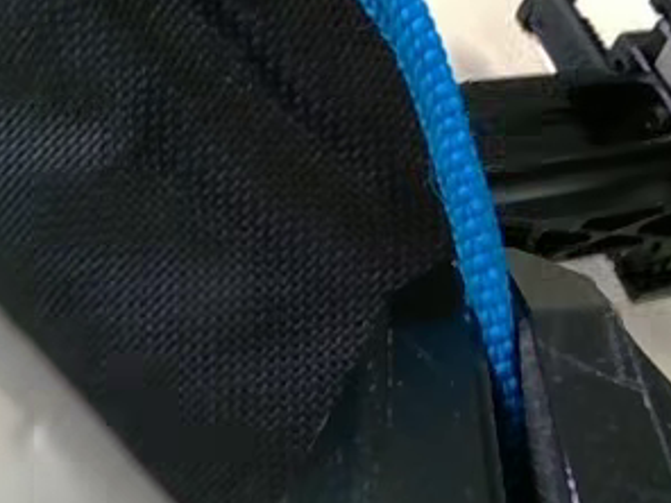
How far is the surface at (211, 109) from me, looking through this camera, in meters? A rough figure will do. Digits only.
0.10
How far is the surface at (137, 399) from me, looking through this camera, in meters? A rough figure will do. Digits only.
0.12
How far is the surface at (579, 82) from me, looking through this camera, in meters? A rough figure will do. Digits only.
0.16
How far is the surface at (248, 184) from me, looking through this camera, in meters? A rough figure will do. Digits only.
0.10
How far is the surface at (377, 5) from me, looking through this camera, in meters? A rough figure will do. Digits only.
0.08
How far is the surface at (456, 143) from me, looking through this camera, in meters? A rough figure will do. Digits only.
0.08
